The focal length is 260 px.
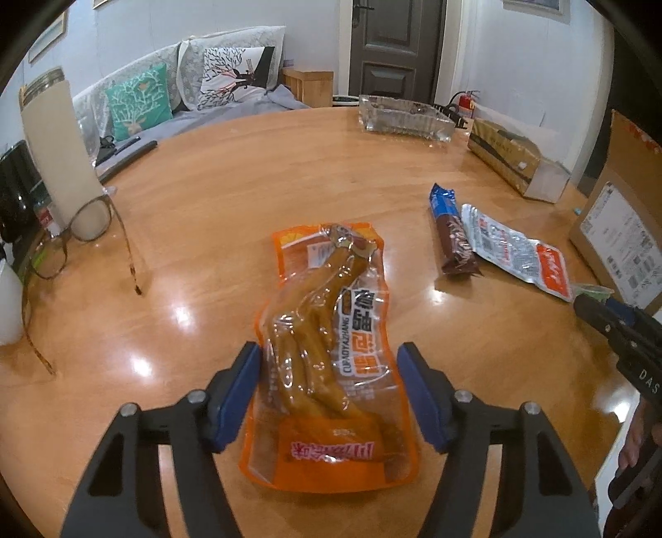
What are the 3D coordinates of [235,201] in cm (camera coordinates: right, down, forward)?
(-8.6, -7.2, 21.3)

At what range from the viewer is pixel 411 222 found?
0.642 ft

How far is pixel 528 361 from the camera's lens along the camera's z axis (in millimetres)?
117

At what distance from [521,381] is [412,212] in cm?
15.8

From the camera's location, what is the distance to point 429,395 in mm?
74

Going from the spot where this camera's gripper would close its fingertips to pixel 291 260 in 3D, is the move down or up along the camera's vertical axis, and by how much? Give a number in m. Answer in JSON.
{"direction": "up", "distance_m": 0.046}

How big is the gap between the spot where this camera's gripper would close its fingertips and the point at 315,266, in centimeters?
4.4

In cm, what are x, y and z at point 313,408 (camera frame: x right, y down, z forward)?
(-0.7, 5.3, 9.5)

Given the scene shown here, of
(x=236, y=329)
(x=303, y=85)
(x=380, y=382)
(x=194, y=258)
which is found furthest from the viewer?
(x=303, y=85)

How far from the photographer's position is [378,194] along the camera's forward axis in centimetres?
22.2

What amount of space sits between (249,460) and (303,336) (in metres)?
0.063

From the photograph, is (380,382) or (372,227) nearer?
(380,382)

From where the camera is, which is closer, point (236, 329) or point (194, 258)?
point (236, 329)

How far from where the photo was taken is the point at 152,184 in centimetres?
25.0

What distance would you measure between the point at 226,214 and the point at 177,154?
0.765 ft

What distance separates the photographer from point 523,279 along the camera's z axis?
6.07 inches

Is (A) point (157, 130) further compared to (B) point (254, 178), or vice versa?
(A) point (157, 130)

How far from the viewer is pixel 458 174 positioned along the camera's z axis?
0.268 m

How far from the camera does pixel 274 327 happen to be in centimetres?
11.5

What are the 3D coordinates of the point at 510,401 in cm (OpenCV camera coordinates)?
(10.1, 6.8, 10.3)

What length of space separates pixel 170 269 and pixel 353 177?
7.41 inches

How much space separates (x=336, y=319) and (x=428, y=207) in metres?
0.152

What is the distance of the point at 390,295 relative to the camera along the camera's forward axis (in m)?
0.149

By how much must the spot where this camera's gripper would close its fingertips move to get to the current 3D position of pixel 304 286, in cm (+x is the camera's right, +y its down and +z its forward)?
(-1.3, -3.1, 0.2)

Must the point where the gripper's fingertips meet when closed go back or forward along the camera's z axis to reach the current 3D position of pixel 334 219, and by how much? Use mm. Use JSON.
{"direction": "forward", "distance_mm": 65}

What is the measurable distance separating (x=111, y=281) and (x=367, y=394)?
0.680 ft

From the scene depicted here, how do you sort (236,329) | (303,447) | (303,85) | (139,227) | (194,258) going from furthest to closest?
(303,85) → (139,227) → (194,258) → (236,329) → (303,447)
